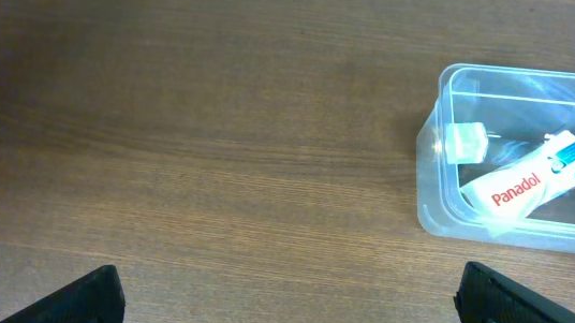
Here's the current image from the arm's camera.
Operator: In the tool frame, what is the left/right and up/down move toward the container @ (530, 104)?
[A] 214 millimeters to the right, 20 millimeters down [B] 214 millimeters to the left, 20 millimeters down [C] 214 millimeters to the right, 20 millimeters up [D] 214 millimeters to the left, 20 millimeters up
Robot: A
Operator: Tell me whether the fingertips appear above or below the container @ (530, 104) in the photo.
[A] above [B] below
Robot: B
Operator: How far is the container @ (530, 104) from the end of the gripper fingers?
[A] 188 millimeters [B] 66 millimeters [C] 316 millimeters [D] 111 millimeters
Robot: C
